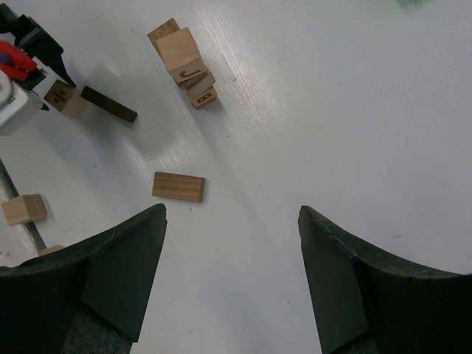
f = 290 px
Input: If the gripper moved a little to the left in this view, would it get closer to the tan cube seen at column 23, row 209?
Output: Yes
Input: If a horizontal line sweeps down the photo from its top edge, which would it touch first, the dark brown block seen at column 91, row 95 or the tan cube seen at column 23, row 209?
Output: The dark brown block
